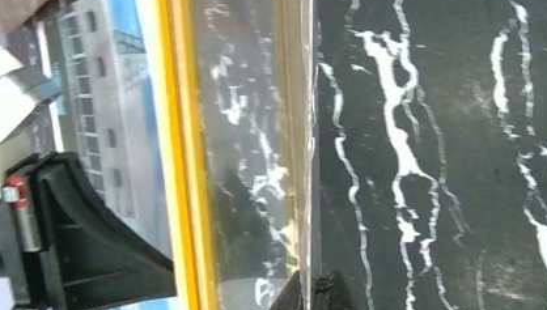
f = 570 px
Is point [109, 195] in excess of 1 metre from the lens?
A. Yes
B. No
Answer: B
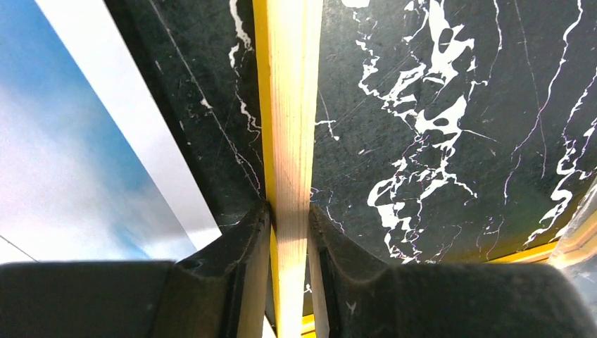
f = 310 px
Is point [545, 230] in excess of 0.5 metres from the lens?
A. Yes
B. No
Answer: B
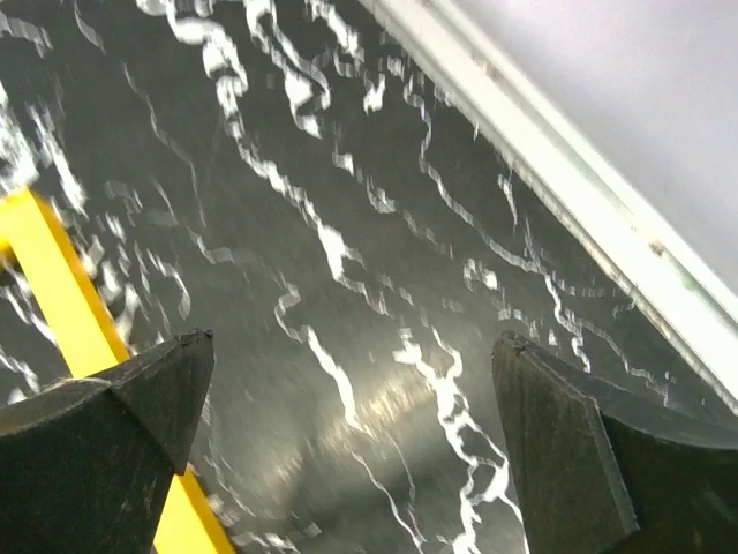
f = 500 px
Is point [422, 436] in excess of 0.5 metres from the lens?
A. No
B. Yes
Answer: A
